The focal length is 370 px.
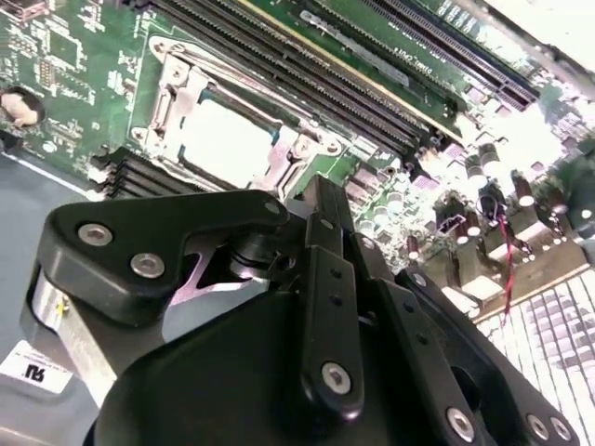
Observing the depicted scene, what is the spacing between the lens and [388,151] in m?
0.179

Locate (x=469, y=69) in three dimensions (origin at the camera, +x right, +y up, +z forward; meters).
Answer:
(0.067, 0.058, 0.140)

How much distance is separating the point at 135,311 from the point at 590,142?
0.190 metres

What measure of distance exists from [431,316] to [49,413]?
0.586ft

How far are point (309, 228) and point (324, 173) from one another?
0.293ft

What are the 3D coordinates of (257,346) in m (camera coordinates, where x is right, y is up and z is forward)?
(-0.008, -0.025, 0.073)

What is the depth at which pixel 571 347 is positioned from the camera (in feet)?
0.764

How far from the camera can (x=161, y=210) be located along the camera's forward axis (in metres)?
0.090

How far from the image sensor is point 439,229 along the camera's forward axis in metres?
0.195

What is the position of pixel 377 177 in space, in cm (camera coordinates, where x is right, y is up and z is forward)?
(4.3, 2.2, 19.4)

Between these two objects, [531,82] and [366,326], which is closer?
[366,326]

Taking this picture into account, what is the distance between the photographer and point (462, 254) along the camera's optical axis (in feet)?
0.694

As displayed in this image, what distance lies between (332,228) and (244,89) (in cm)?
8.8

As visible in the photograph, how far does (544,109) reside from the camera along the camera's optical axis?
0.154m

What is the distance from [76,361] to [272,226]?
0.189 ft

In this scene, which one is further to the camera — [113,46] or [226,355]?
[113,46]

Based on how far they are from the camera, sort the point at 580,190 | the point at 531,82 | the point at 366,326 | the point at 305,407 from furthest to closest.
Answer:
the point at 580,190 → the point at 531,82 → the point at 366,326 → the point at 305,407

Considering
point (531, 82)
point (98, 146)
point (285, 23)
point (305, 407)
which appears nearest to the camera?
point (305, 407)

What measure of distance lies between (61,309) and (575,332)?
0.928 ft

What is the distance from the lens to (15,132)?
9.05 inches

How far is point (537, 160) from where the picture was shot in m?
0.170

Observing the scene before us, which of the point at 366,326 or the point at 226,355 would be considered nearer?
the point at 226,355

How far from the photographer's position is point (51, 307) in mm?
76
